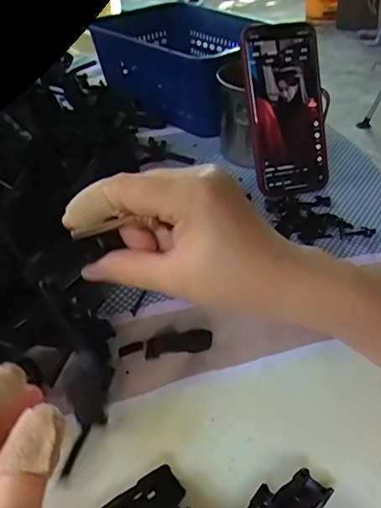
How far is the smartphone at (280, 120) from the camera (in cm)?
50.3
